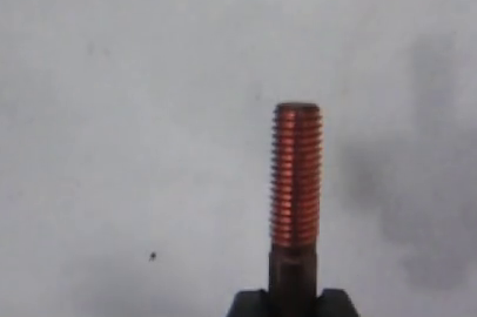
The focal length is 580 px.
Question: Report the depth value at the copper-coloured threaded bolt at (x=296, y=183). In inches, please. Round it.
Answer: Looks like 4 in.

